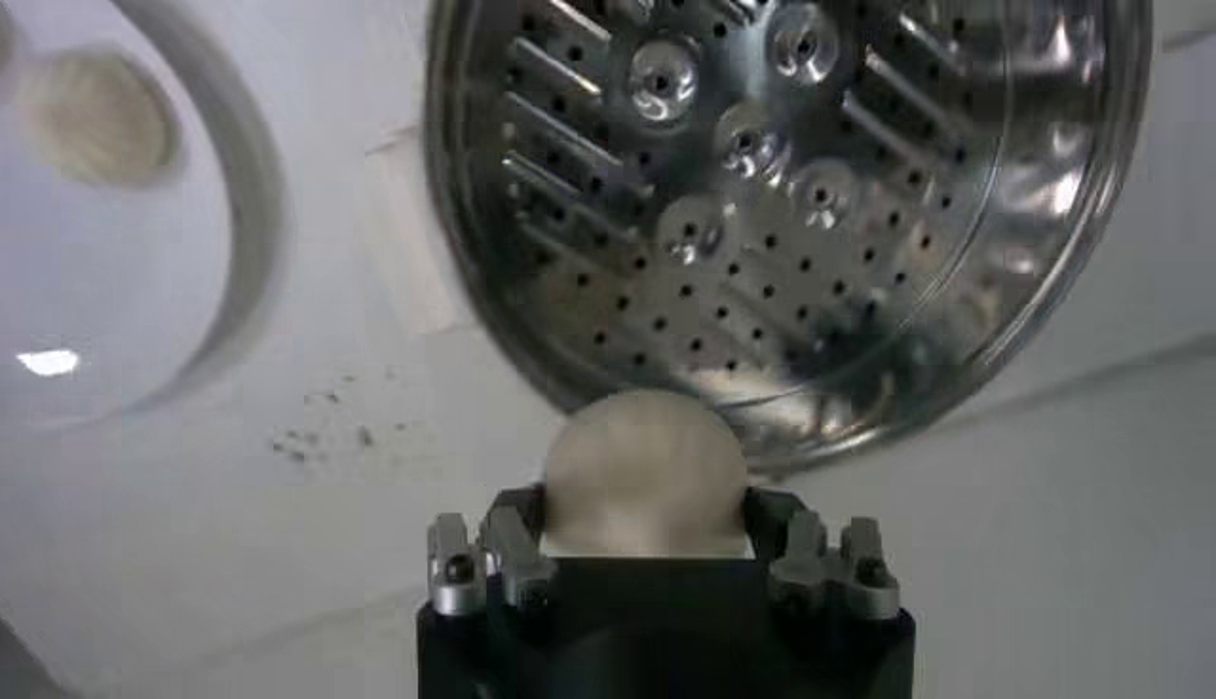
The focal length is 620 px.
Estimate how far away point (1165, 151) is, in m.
0.504
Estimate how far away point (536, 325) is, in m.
0.338
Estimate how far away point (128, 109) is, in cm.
37.7
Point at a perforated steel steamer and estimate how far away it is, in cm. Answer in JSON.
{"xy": [798, 209], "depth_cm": 33.0}
